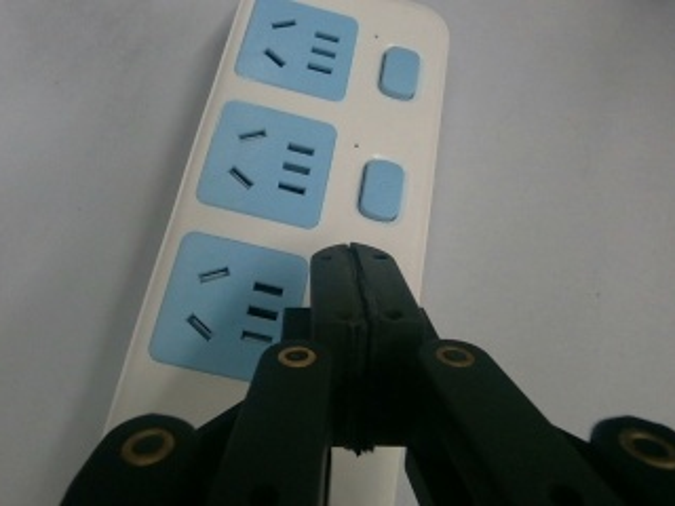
1. Tell me the distance from the camera to the surface at (30, 319).
Its depth is about 13.1 cm.
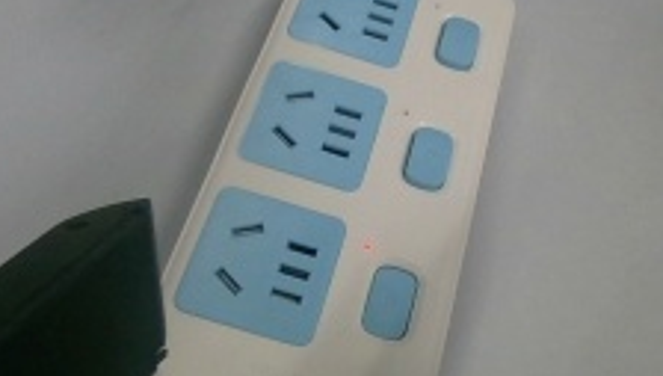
2. Tell me the distance from the camera to the surface at (202, 365).
Its depth is about 15.2 cm.
